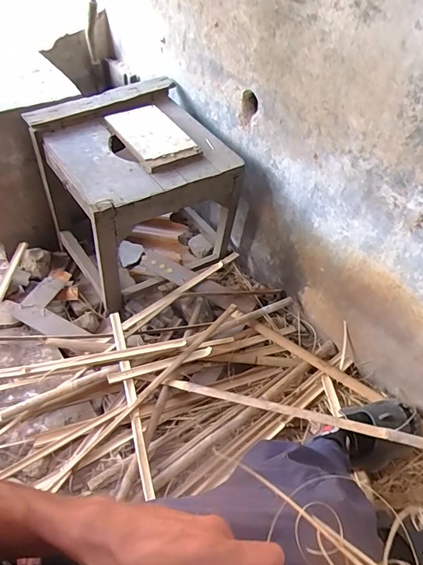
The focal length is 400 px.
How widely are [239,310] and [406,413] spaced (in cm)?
49.4

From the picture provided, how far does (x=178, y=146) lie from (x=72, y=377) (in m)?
0.640

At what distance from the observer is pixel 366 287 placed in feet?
3.153

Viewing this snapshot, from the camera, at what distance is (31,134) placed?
3.432ft

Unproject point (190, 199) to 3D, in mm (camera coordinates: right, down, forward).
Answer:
(-51, -207, 1005)

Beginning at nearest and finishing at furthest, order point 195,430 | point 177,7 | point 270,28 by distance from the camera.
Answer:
point 270,28 → point 195,430 → point 177,7

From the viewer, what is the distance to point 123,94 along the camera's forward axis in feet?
3.760

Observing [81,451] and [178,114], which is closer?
[81,451]

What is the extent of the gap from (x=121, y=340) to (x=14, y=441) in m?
0.333

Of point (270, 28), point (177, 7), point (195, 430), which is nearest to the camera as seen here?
point (270, 28)

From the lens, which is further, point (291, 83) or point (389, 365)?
point (389, 365)

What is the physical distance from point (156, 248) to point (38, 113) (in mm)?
556

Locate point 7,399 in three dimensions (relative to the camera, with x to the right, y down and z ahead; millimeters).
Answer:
(-512, 292, 1007)

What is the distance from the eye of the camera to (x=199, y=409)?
1.025 metres

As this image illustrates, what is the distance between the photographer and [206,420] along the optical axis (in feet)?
3.329

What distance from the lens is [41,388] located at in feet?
3.377

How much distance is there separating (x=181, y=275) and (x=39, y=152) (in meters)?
0.526

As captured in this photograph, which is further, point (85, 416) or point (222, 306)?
point (222, 306)

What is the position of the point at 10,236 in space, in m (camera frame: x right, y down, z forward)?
(-0.628, -0.144, 1.251)

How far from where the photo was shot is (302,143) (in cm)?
92.8

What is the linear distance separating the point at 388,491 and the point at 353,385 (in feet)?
0.860

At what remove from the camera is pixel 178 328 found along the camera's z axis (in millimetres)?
1113

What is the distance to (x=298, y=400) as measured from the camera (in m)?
1.046
